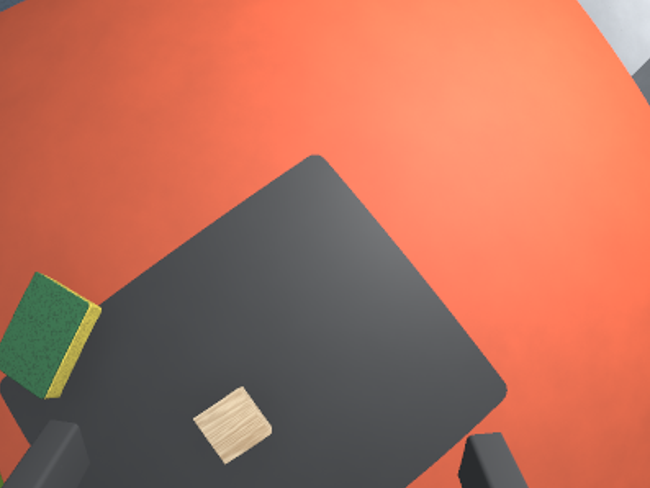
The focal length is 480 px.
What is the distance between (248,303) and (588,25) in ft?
1.920

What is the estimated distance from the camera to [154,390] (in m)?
0.391

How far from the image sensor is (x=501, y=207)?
0.469 meters

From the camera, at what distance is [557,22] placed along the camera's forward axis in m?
0.553

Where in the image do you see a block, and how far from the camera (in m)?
(233, 424), 0.350 m

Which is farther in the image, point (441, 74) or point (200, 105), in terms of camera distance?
point (441, 74)

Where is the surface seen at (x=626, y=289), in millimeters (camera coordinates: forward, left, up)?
(460, -333, -50)

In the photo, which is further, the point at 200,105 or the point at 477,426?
the point at 200,105

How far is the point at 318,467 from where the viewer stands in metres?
0.388

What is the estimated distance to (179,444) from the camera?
381 mm

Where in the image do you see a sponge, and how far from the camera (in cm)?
[46,336], 35.8 cm

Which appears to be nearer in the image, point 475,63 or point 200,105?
point 200,105

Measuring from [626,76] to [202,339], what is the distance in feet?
2.040

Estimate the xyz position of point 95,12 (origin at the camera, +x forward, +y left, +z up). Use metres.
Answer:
(0.492, 0.275, 0.282)

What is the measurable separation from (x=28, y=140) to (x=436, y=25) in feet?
1.587

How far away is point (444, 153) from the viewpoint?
18.85 inches

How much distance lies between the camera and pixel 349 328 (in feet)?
1.386

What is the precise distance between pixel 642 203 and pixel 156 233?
1.782 ft

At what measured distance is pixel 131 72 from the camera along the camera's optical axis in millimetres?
472
